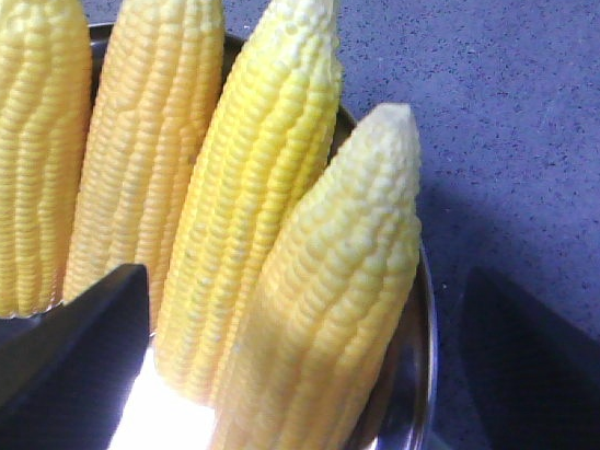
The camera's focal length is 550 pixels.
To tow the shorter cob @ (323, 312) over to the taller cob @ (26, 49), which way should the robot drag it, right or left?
left
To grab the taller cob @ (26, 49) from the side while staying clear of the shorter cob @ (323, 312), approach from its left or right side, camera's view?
left
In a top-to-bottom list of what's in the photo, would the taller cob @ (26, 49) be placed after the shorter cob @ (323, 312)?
no
